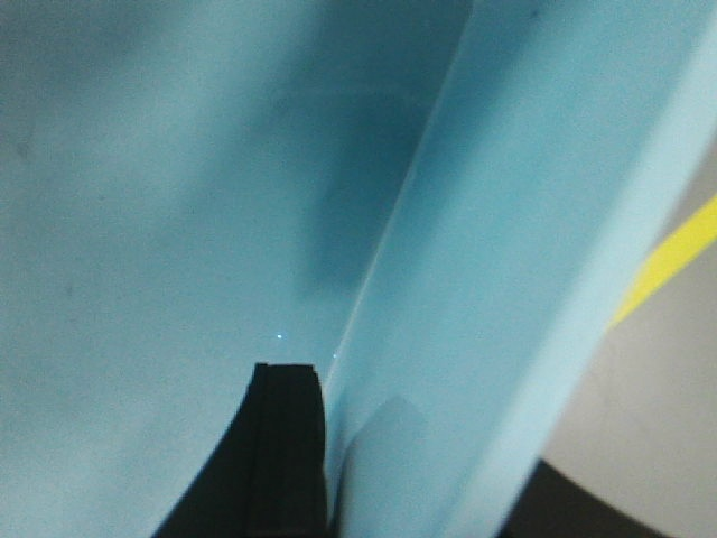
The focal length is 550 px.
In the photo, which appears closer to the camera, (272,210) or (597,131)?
(597,131)

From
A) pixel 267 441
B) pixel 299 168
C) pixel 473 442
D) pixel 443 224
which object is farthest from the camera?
pixel 299 168

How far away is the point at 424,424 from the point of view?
0.249 ft

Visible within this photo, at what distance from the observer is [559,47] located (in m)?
0.091

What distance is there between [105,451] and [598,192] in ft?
0.521

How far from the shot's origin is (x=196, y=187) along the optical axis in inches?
5.77

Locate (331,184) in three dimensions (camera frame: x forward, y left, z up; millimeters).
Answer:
(146, 7, 18)

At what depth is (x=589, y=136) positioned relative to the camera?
0.068 metres

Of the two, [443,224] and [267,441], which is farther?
[443,224]

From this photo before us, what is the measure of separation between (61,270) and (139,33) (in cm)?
6.6

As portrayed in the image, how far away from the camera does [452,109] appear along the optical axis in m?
0.137

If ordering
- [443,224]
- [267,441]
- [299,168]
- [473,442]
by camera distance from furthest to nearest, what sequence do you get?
[299,168]
[443,224]
[267,441]
[473,442]

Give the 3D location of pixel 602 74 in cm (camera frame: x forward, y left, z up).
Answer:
(7.2, -3.1, 2.3)

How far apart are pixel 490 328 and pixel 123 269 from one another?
11.5 centimetres

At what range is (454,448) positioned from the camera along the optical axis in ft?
0.210

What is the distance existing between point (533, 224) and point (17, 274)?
142mm

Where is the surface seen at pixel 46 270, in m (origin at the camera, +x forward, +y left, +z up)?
(0.153, 0.084, -0.005)

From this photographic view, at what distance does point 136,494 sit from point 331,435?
0.077 metres

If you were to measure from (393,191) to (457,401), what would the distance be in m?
0.092

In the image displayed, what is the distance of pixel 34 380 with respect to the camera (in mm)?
158

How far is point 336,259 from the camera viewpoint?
15.7cm

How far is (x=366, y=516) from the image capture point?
0.273ft
